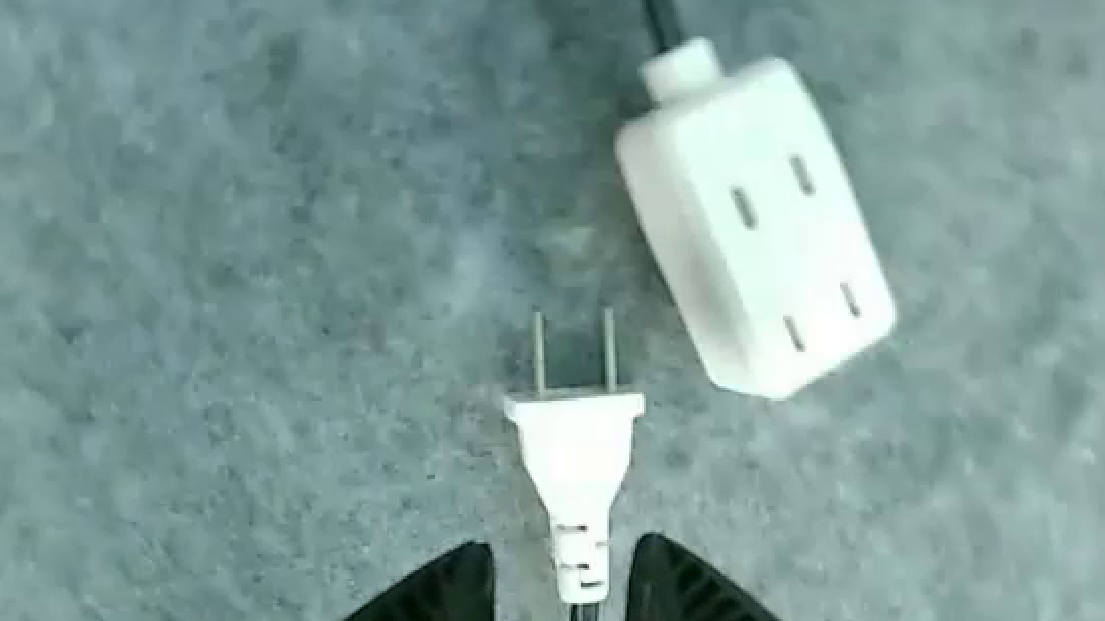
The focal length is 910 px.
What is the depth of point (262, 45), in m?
0.14
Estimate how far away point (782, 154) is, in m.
0.14
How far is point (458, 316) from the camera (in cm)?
15.7
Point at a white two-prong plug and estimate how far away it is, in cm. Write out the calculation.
Pixel: (573, 429)
Endpoints: (526, 469), (631, 438)
Apparent span = √((631 − 526)² + (469 − 438)²) = 109 px
Actual span ≈ 1.8 cm
Depth = focal length × actual span / apparent span = 910 × 1.8 / 109 = 15.0 cm
